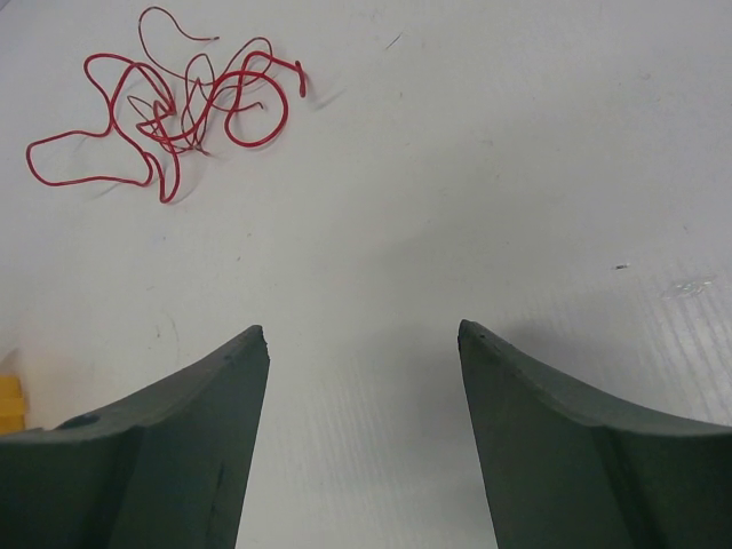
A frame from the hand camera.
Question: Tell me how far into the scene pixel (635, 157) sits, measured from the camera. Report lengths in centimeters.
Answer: I'd say 18.7 centimetres.

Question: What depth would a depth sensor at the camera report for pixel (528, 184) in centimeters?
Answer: The depth is 20.7 centimetres.

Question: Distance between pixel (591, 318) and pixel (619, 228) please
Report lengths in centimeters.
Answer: Straight line: 4.0 centimetres.

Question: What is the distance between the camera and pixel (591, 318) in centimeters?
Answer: I'd say 18.6 centimetres.

